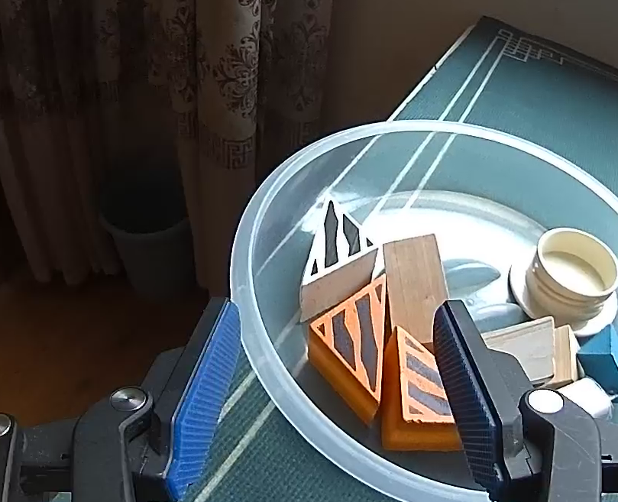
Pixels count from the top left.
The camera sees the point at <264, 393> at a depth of 190 mm.
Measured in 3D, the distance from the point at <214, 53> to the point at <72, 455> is 574 mm.
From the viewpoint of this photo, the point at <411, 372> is 165 mm away.
